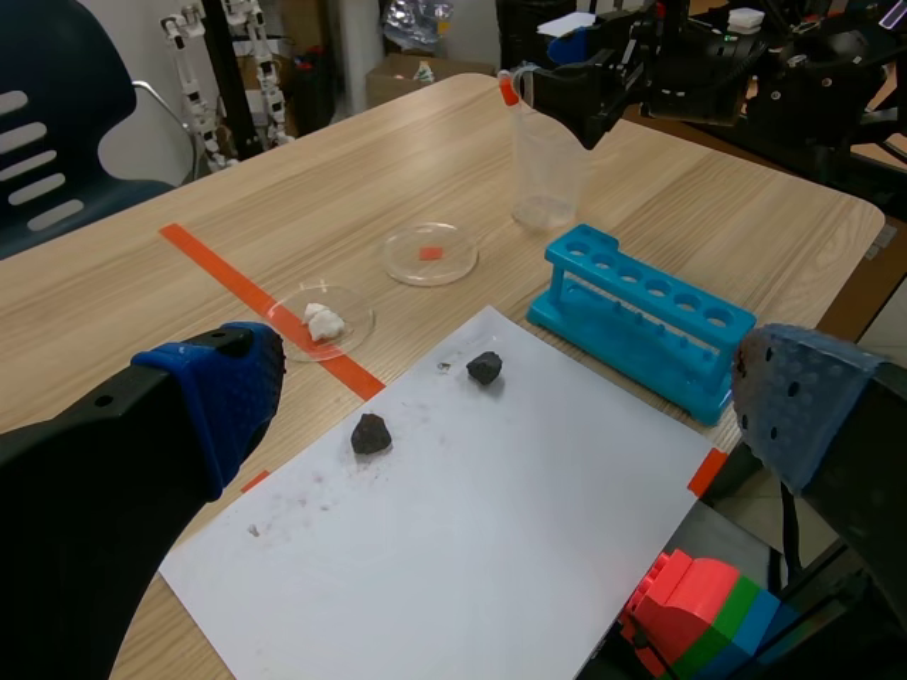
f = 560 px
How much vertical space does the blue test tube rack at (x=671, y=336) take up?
It's 7.8 cm tall.
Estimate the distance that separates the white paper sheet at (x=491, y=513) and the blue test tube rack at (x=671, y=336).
20.1 cm or so.
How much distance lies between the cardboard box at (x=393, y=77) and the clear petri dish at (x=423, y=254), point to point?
I get 217.6 cm.
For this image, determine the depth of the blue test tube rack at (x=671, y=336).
Roughly 42.8 cm.
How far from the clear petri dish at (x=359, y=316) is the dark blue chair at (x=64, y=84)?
Looks like 92.7 cm.
